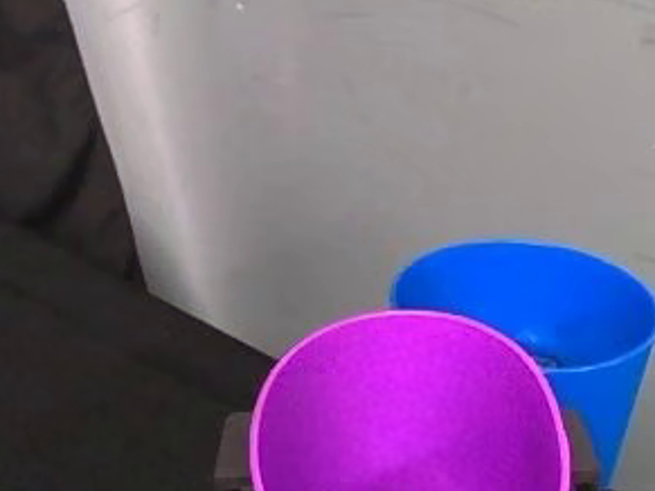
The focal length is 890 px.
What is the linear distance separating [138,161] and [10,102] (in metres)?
0.201

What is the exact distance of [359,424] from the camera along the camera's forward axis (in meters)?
0.173

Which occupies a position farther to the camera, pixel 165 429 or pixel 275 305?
pixel 275 305

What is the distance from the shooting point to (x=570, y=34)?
1.884 ft

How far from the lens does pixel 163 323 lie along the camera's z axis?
1.699 feet

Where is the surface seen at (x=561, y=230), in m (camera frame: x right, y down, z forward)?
(0.174, -0.012, 0.659)

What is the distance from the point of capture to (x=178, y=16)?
0.861 metres

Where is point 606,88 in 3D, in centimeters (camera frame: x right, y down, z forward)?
(18.5, -10.4, 57.6)

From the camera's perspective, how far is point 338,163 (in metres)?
0.797

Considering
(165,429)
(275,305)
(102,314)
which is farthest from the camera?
(275,305)

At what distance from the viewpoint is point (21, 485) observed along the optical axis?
1.385 feet

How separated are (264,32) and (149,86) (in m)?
0.218

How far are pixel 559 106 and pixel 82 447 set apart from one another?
0.379 m

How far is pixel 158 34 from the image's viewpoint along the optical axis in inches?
35.45

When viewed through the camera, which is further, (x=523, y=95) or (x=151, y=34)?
(x=151, y=34)

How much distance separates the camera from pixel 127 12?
91.5cm

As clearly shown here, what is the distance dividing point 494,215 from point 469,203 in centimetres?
2.3

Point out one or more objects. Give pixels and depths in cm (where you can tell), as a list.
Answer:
- purple cup (408,462): 17.7 cm
- blue cup (566,318)
